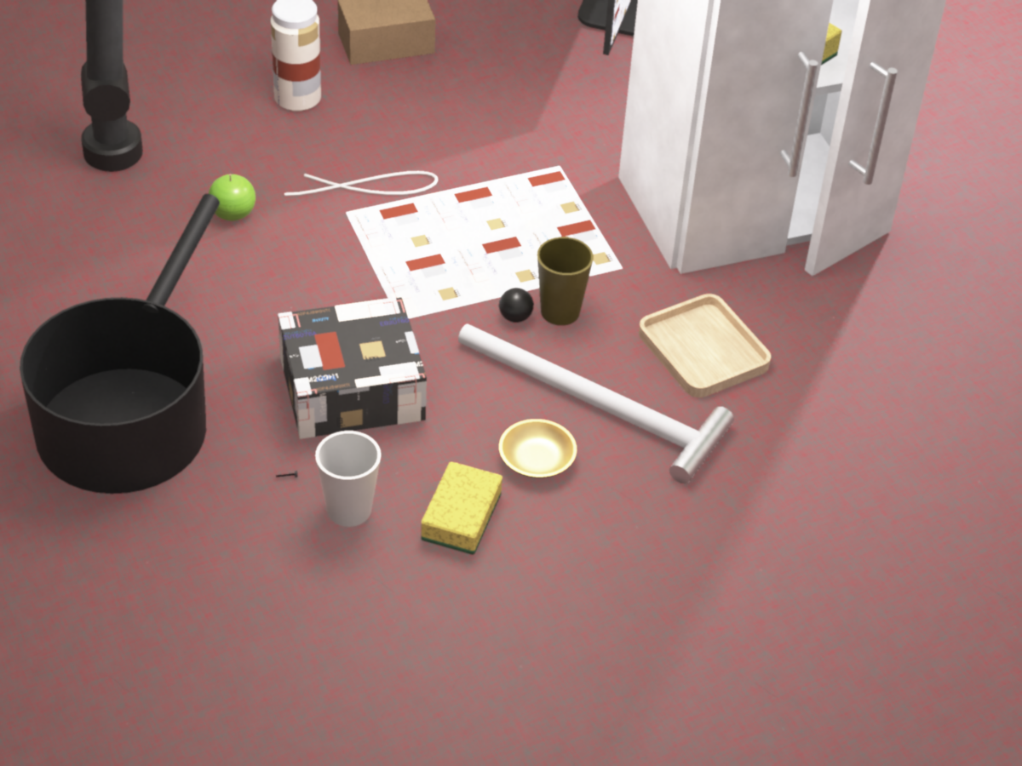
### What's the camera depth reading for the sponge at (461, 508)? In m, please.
The sponge at (461, 508) sits about 2.23 m away.

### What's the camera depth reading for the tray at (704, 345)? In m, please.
The tray at (704, 345) sits about 2.47 m away.

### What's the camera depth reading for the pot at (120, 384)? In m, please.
The pot at (120, 384) sits about 2.38 m away.

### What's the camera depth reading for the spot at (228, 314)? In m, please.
The spot at (228, 314) sits about 2.47 m away.

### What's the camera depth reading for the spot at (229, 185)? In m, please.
The spot at (229, 185) sits about 2.56 m away.

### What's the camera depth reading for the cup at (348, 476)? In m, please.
The cup at (348, 476) sits about 2.26 m away.

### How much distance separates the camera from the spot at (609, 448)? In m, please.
The camera is 2.35 m from the spot at (609, 448).

